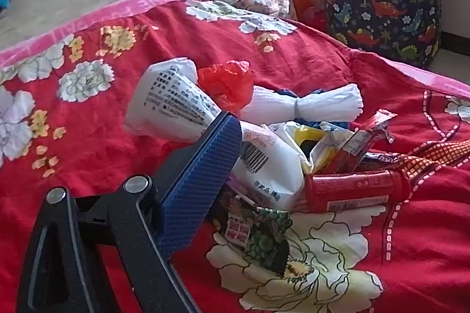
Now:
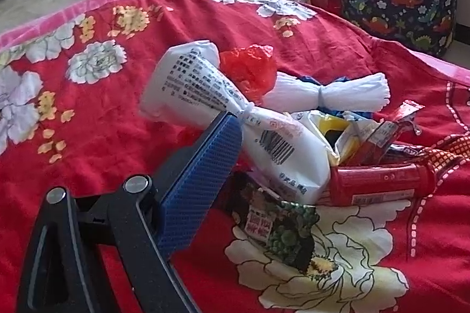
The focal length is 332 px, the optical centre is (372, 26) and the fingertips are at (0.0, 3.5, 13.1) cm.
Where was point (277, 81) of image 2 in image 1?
[254, 95]
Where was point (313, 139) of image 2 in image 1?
[287, 148]
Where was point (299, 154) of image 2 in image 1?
[272, 163]
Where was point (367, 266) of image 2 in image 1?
[343, 269]
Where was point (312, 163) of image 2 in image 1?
[286, 171]
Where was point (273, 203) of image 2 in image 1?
[250, 209]
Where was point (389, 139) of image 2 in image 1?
[363, 147]
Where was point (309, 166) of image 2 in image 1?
[282, 174]
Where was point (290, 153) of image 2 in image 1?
[264, 162]
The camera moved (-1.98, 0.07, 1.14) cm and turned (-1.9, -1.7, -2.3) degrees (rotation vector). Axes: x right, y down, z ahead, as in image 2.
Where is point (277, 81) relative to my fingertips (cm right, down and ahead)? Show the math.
Same point in image 1: (254, 95)
Lens distortion: too large to triangulate
Estimated depth ≈ 31.5 cm
Right of the camera ≈ -9.4 cm
Down from the camera ≈ 5.5 cm
Offset = (right, down, depth) − fingertips = (-9.4, 5.5, 31.5) − (0.0, 3.5, 13.1) = (-9.4, 2.0, 18.4) cm
Would the fingertips close on that exact spot? no
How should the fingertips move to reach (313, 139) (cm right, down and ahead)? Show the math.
Same point in image 1: (287, 148)
Lens distortion: too large to triangulate
Estimated depth ≈ 24.0 cm
Right of the camera ≈ -4.5 cm
Down from the camera ≈ 8.6 cm
Offset = (right, down, depth) − fingertips = (-4.5, 8.6, 24.0) − (0.0, 3.5, 13.1) = (-4.5, 5.1, 10.9) cm
Would the fingertips close on that exact spot? no
